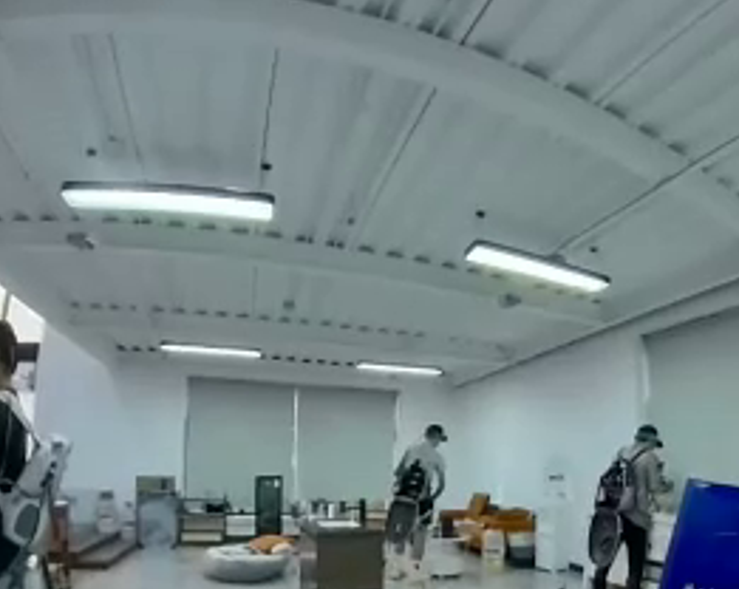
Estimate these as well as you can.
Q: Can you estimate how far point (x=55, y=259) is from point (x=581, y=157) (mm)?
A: 4182 mm or so.
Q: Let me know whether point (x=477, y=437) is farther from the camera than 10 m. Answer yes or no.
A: No
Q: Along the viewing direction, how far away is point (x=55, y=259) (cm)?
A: It's about 362.0 cm away.
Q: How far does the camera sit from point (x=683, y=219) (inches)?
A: The camera is 104.8 in from point (x=683, y=219).
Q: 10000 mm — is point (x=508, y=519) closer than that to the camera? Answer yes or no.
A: Yes
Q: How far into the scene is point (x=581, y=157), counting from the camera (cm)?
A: Close to 238.2 cm.
